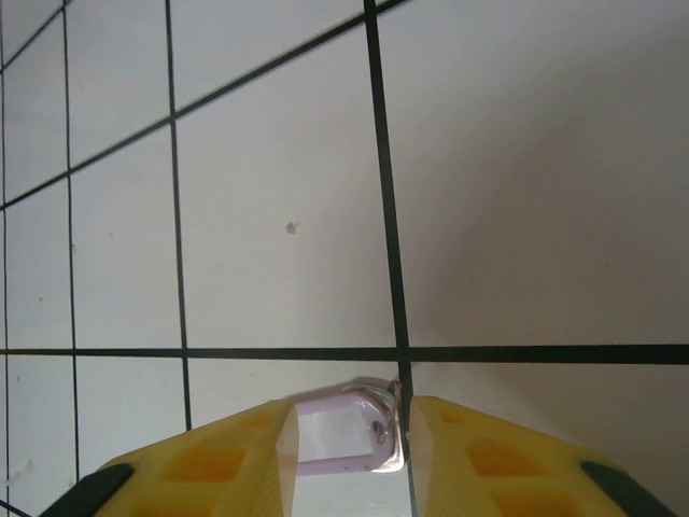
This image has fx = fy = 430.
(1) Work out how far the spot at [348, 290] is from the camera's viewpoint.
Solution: 12.8 centimetres
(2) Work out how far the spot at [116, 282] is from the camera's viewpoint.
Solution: 20.5 centimetres
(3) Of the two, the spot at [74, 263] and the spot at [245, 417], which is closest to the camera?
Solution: The spot at [245, 417]
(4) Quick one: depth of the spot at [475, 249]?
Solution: 10.7 centimetres
